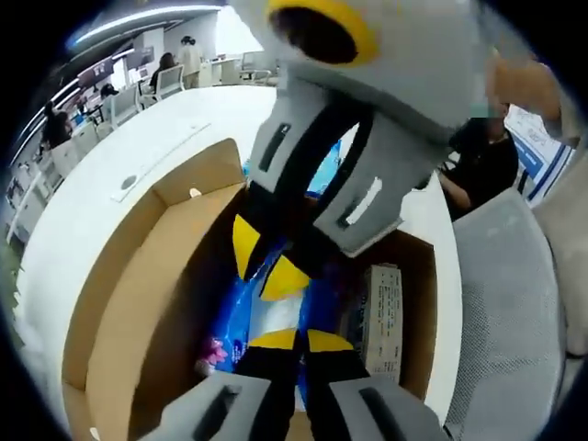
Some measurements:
Next: the spot at (371,291) or the spot at (451,256), which is closer to the camera?
The spot at (371,291)

Next: the small white carton at (381,308) or the spot at (179,169), which is closer to the camera?
The small white carton at (381,308)

Next: the spot at (451,193) or the blue-and-white soft pack at (241,312), which is closer to the camera?
The blue-and-white soft pack at (241,312)

Next: the spot at (297,113) or the spot at (196,363), which is closer to the camera?
The spot at (297,113)

I need to know: is the spot at (289,164) over 4 centimetres from the camera? Reply YES or NO.
YES

I'd like to know the distance between the spot at (179,169) and the spot at (451,193).
Approximately 89.6 centimetres

